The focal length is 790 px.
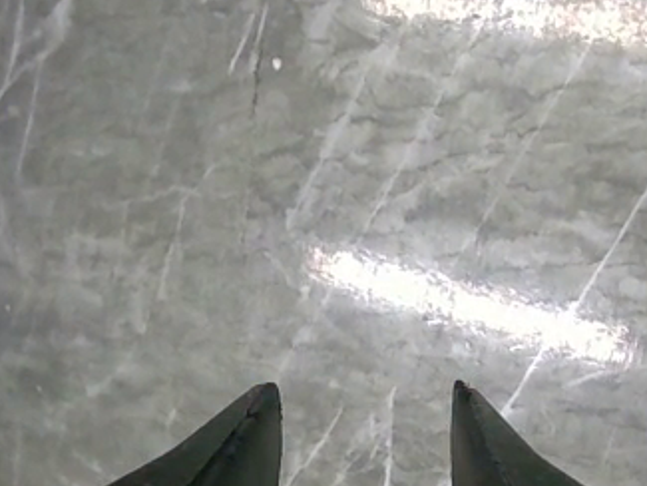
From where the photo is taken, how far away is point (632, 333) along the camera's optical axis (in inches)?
9.06

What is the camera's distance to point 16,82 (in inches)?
15.16

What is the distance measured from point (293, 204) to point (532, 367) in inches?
4.26

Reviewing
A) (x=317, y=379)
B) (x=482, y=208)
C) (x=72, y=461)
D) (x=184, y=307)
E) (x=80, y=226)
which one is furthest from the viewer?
(x=72, y=461)

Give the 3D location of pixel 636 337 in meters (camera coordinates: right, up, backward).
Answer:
(0.095, -0.029, -0.229)

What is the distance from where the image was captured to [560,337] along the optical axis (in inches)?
9.57

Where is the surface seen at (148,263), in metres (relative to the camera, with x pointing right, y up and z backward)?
(-0.076, -0.010, -0.348)

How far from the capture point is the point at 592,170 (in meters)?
0.233

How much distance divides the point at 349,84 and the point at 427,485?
0.479 ft

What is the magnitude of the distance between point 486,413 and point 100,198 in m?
0.273

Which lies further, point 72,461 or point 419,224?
point 72,461

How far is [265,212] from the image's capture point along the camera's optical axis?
30.7 centimetres

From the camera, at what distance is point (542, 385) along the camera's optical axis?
0.248 metres

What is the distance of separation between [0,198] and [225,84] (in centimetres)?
15.8

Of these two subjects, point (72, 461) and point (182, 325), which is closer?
point (182, 325)

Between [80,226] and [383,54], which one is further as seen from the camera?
[80,226]

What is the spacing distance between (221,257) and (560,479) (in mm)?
241

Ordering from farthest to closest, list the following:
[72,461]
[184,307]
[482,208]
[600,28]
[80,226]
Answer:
1. [72,461]
2. [80,226]
3. [184,307]
4. [482,208]
5. [600,28]

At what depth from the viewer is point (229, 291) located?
322 mm

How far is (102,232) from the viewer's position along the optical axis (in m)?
0.363

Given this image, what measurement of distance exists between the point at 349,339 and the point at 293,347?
2.7cm

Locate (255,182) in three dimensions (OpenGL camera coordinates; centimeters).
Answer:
(-2.6, 2.3, -30.8)

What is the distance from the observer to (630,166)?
226 millimetres
